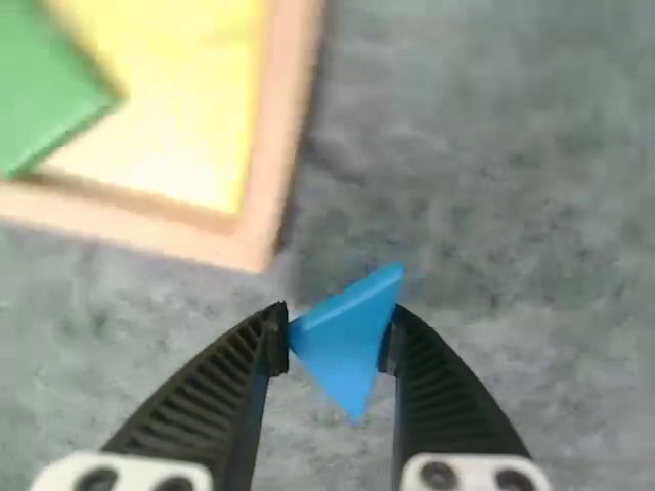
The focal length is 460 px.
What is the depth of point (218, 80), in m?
0.10
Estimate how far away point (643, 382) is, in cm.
13.5
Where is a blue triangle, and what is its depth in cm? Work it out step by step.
Location: (353, 353)
Opposite edges: (296, 319), (382, 343)
Size in the image = sqrt((382 - 296)^2 + (343 - 319)^2) = 89 px
Real size ≈ 2.3 cm
Depth = focal length * real size / size in the image = 460 * 2.3 / 89 = 11.9 cm
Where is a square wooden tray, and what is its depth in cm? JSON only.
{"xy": [281, 134], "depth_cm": 10.2}
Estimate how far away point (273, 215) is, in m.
0.11
